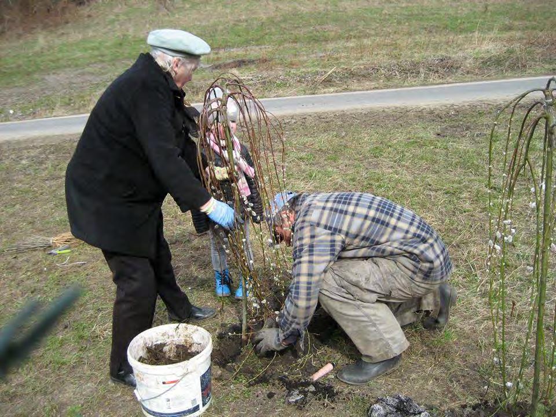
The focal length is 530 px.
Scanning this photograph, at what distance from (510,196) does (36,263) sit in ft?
13.2

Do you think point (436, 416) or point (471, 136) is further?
point (471, 136)

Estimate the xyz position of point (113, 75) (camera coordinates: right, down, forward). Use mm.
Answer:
(-4380, -3549, 14156)

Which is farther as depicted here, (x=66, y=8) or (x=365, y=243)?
(x=66, y=8)

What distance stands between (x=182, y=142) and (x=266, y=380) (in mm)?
1468

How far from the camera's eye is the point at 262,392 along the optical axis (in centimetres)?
300

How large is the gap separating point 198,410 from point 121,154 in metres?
1.39

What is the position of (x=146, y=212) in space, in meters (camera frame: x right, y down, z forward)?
(-0.74, 0.02, 2.99)

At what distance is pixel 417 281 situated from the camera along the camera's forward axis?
9.43 feet

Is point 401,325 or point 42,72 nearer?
point 401,325

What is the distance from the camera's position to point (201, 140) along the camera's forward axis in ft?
9.50

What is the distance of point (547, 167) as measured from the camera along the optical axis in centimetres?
208

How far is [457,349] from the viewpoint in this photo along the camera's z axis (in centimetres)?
319

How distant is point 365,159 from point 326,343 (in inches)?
132

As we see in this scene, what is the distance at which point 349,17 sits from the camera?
18906 millimetres

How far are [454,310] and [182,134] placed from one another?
210cm

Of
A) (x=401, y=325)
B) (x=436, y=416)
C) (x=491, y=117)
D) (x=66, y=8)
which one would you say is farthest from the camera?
(x=66, y=8)

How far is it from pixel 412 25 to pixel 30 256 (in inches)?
575

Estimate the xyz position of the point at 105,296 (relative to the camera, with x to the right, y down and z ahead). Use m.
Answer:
(-1.33, 0.68, 4.08)

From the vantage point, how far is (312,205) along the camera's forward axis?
2811 mm

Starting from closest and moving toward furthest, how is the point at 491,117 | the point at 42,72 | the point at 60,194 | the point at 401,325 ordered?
the point at 401,325, the point at 60,194, the point at 491,117, the point at 42,72

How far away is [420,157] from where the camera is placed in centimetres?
614

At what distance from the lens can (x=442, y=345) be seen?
127 inches
